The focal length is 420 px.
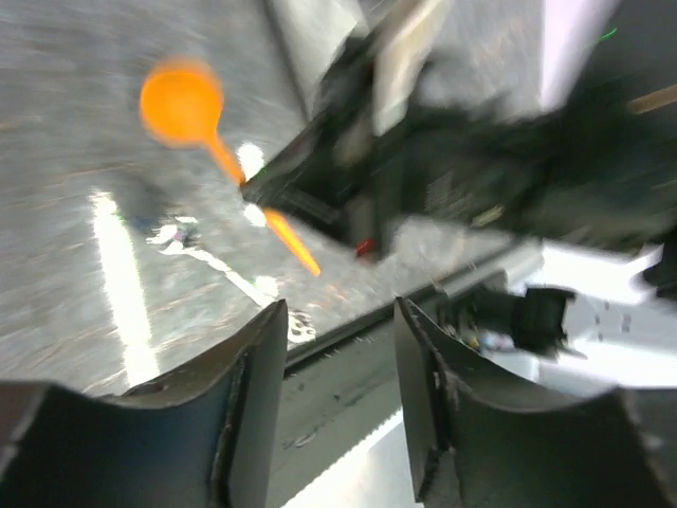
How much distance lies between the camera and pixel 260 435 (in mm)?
105

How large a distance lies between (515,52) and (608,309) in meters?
0.391

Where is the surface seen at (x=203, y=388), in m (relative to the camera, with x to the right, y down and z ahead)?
(-0.024, 0.023, 0.071)

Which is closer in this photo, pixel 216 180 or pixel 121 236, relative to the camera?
pixel 121 236

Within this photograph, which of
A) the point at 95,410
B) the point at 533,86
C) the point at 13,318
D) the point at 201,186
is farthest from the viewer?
the point at 533,86

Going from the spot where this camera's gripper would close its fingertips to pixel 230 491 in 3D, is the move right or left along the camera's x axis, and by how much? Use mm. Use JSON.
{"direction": "left", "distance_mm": 20}

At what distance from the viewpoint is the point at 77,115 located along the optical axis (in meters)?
0.219

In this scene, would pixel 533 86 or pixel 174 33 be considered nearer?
pixel 174 33

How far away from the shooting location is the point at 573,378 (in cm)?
76.0

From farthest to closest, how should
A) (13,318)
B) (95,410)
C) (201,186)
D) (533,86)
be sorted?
(533,86)
(201,186)
(13,318)
(95,410)

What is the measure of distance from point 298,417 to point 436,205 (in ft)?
0.858

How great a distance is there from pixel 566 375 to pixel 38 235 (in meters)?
0.834

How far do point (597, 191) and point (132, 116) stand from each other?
0.783ft

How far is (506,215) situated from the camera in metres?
0.171

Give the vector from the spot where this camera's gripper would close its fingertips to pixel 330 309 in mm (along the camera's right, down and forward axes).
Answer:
(-11, 31, 233)

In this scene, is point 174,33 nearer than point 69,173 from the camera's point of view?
No

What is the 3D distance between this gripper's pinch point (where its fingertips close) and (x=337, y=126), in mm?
73

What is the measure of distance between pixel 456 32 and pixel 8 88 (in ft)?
1.455

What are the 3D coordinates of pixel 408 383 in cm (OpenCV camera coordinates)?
(1.9, 3.8, 12.3)

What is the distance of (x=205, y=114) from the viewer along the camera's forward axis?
227mm

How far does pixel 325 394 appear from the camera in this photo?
15.30 inches

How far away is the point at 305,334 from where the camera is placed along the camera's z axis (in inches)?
14.28

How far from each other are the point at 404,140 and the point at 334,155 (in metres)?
0.032

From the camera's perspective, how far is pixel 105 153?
231 millimetres

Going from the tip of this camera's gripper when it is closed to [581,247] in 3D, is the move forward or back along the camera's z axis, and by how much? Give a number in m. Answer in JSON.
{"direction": "forward", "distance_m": 0.020}

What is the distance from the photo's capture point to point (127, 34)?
232mm

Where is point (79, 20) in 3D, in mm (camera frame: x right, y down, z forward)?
(-139, -123, 215)
